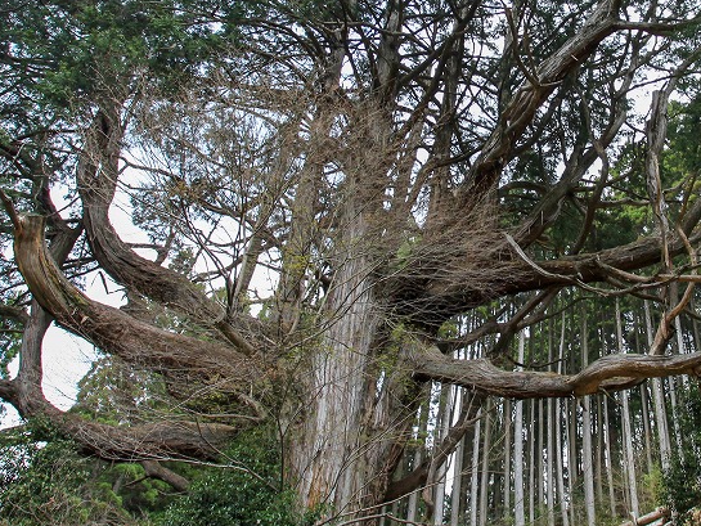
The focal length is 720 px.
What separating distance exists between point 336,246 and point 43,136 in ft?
12.9

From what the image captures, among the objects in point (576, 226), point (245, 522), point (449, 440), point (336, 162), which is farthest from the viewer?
point (576, 226)

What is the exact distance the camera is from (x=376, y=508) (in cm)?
685

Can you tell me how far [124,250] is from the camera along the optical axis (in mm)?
8790

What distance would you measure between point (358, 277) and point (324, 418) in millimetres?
1329

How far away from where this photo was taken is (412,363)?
26.0 ft

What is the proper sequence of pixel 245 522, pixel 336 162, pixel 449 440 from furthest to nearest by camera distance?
pixel 449 440, pixel 336 162, pixel 245 522

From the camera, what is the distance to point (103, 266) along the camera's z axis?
8950 millimetres

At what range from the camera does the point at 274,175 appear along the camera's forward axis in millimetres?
6603

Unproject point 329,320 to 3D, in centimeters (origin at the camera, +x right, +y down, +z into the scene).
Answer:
(-12, 49, 685)

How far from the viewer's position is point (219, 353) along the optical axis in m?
7.71

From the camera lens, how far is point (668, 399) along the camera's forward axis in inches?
619

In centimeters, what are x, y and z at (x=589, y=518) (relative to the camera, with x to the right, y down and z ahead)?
(563, 592, 1698)

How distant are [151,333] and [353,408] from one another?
2.20 meters

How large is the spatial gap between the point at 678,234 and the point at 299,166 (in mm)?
3627

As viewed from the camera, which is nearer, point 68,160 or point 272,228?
point 272,228

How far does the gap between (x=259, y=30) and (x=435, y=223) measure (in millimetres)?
3465

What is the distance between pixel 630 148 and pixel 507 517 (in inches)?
461

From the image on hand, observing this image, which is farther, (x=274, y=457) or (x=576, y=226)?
(x=576, y=226)

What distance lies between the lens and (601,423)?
1890cm

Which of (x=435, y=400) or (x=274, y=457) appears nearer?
(x=274, y=457)

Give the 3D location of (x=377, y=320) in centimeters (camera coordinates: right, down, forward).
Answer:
(34, 57, 782)

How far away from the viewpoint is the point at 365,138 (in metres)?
8.01
